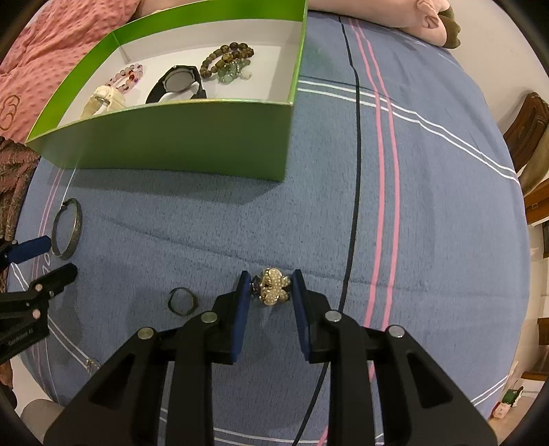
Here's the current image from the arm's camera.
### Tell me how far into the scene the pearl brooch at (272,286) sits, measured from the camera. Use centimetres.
12.0

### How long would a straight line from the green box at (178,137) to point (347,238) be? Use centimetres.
12.3

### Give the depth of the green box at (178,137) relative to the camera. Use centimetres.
10.3

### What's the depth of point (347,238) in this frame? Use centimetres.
13.6

